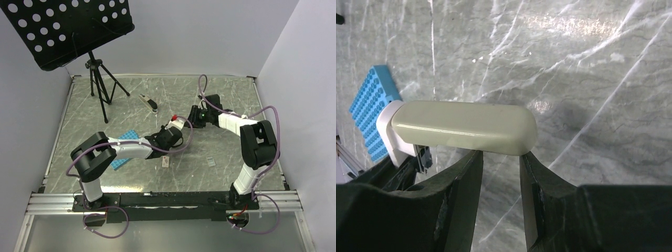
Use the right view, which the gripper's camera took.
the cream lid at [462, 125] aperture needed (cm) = 3.1
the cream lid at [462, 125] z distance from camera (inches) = 5.1
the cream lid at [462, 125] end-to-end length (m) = 0.102
